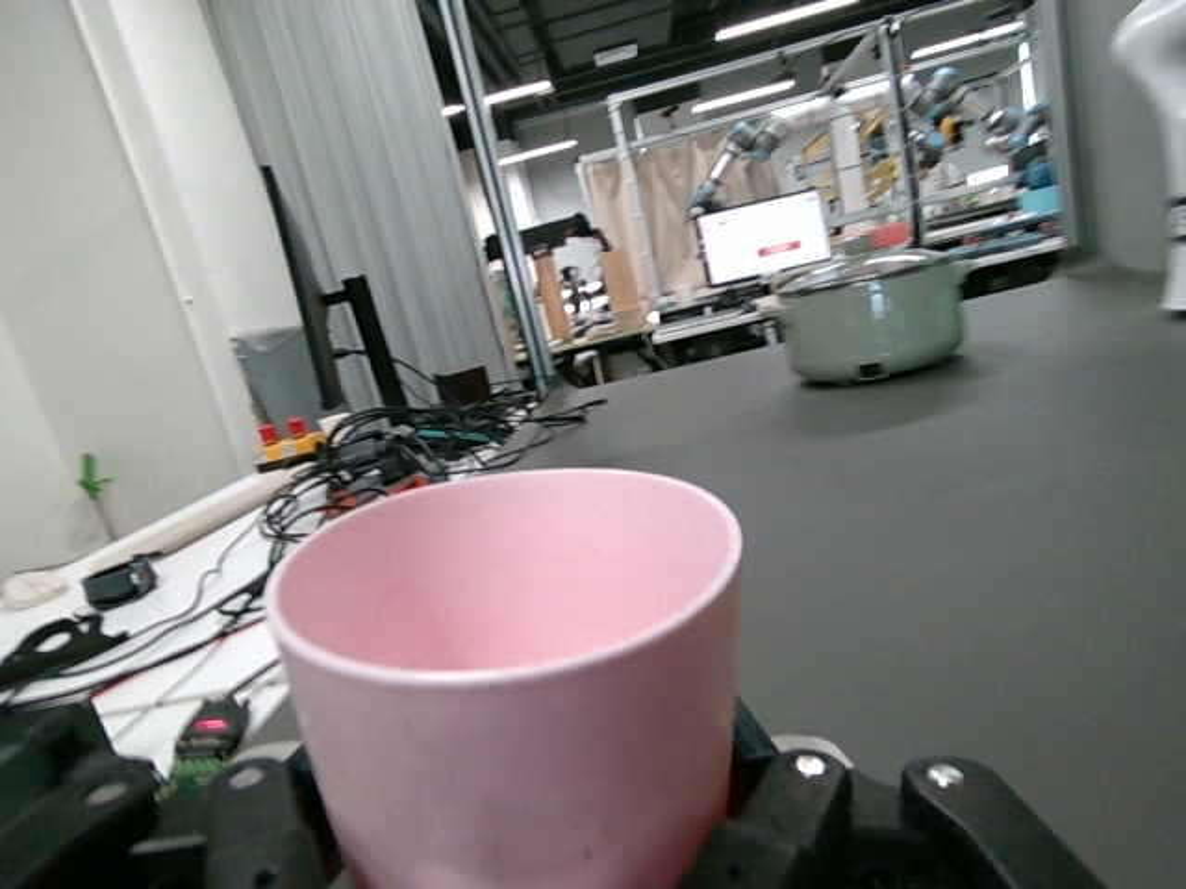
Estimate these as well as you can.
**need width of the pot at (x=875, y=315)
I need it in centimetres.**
The pot at (x=875, y=315): about 23.7 centimetres.

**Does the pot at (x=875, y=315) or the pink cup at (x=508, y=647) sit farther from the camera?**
Looks like the pot.

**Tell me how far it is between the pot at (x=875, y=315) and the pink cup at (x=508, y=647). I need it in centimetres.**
Approximately 90.2 centimetres.

